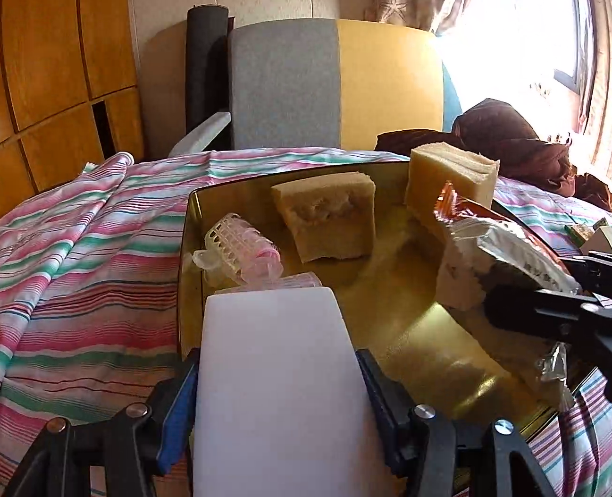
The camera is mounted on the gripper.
what is distance between the surface at x=92, y=243 and the surface at x=355, y=181
Use a full sentence.
The surface at x=92, y=243 and the surface at x=355, y=181 are 0.296 meters apart.

Please compare the surface at x=278, y=74 and the surface at x=95, y=251 and say which is nearer to the camera. Use a full sentence.
Of the surface at x=95, y=251 and the surface at x=278, y=74, the one nearer the lens is the surface at x=95, y=251.

Depth reading at the surface at x=194, y=473? Use a full sentence.
The camera sees the surface at x=194, y=473 at a depth of 0.061 meters.

How much is the distance from the surface at x=507, y=190 to the surface at x=278, y=74? Use a full sentence.
Measured in 3D, the distance from the surface at x=507, y=190 to the surface at x=278, y=74 is 0.791 meters.

What is the distance between the camera and the surface at x=169, y=277? Use a full sentence.
The camera sees the surface at x=169, y=277 at a depth of 0.228 meters.

What's the distance from my viewpoint to the surface at x=507, y=190? Use a full sentence.
From the viewpoint of this photo, the surface at x=507, y=190 is 0.412 meters away.

